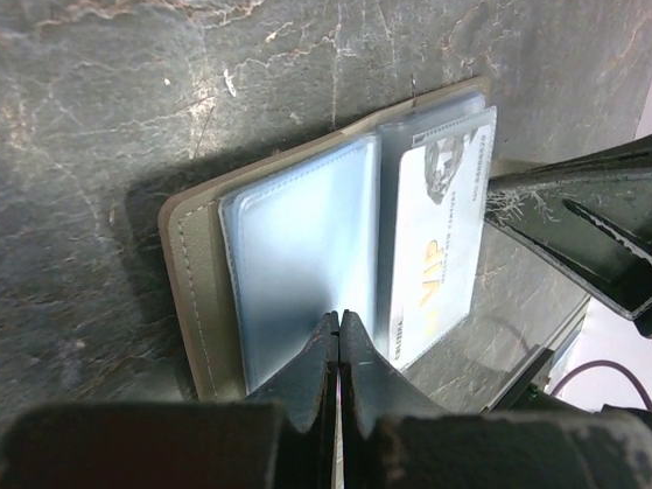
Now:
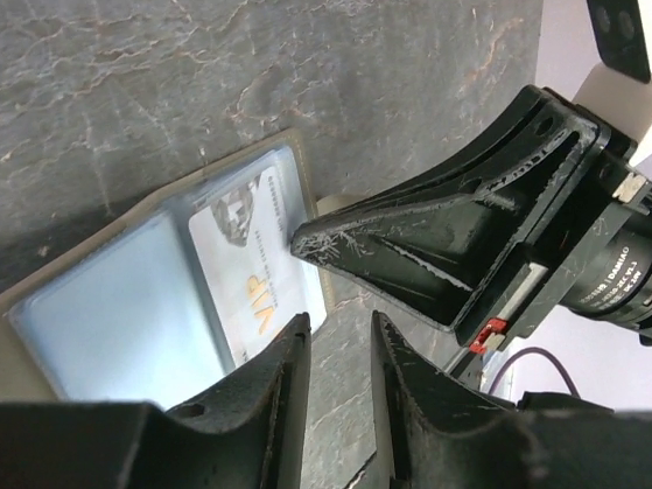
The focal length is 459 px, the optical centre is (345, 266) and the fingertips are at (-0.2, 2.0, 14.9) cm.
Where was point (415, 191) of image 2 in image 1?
[625, 159]
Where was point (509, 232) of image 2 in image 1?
out of view
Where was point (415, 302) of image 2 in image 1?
[594, 281]
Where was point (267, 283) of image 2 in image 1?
[444, 253]
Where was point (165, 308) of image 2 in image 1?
[344, 246]
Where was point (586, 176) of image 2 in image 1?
out of view
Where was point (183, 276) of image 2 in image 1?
[370, 215]
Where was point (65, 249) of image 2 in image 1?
[288, 147]
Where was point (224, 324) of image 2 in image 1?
[394, 284]
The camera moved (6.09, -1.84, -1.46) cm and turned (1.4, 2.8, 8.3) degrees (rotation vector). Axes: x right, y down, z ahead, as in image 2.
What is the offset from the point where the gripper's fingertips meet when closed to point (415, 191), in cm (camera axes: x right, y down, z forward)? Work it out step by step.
Same point in image 1: (625, 159)
Lens distortion: small
Without the rotation = (625, 159) rotated by (-1.4, -2.8, -8.3) degrees = (577, 137)
Parallax in x = 577 - 415 = 162 px
Pixels from centre = 577 - 345 = 232 px
Depth = (focal length · move right - pixels from centre · move ahead) / parallax = (459 · 6.09 - 232 · (-1.46)) / 162 = (2795.31 - (-338.72)) / 162 = 3134.03 / 162 = 19.3 cm
Right of the camera = (x - centre x) · depth / focal length = (415 - 345) · 19.3 / 459 = 2.9 cm
Down from the camera = (y - centre y) · depth / focal length = (191 - 266) · 19.3 / 459 = -3.2 cm
Offset = (right, down, depth) - fingertips = (2.9, -3.2, 19.3) - (-0.2, 2.0, 14.9) = (3.1, -5.2, 4.4) cm
Between the fingers? no
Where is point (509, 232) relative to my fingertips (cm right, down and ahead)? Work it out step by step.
Same point in image 1: out of view, so can't triangulate
Depth ≈ 17.8 cm
Right of the camera = (x - centre x) · depth / focal length = (509 - 345) · 17.8 / 459 = 6.4 cm
Down from the camera = (y - centre y) · depth / focal length = (232 - 266) · 17.8 / 459 = -1.3 cm
Offset = (right, down, depth) - fingertips = (6.4, -1.3, 17.8) - (-0.2, 2.0, 14.9) = (6.6, -3.3, 2.9) cm
Between the fingers? no
